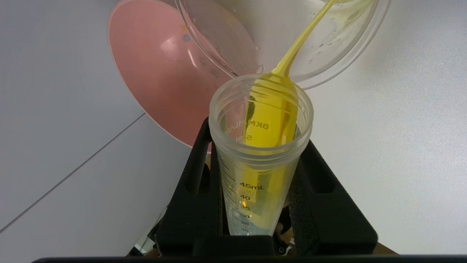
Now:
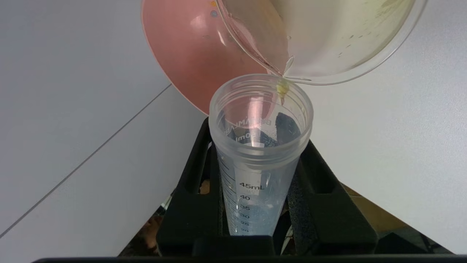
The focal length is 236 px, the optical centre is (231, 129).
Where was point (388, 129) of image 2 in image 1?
[366, 149]
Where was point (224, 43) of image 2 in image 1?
[197, 67]
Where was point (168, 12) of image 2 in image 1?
[138, 35]
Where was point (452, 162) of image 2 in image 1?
[430, 180]
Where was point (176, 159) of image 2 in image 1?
[151, 194]
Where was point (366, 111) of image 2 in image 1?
[342, 132]
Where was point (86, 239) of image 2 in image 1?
out of view
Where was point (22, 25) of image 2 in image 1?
out of view
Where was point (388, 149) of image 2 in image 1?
[368, 171]
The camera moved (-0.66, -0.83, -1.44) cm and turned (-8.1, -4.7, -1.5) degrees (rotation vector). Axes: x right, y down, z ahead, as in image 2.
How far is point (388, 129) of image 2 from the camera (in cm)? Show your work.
Match in image 1: (366, 149)
Lens distortion: small
With the camera's turn undone = (366, 149) rotated by (8.1, 4.7, 1.5) degrees = (392, 120)
Disparity in y = 120 − 129 = -9 px, too small to triangulate
Estimated depth ≈ 23.6 cm
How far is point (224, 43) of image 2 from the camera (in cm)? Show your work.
Match in image 1: (197, 67)
Lens distortion: small
With the camera's turn undone = (197, 67) rotated by (8.1, 4.7, 1.5) degrees = (218, 30)
Disparity in y = 30 − 43 = -13 px
Pixels from centre = 30 − 129 = -99 px
Depth = (focal length × move down − pixels from centre × move ahead) / disparity = (236 × (-0.83) − (-99) × (-1.44)) / (-13) = (-195.88 − 142.56) / (-13) = -338.44 / (-13) = 26.0 cm
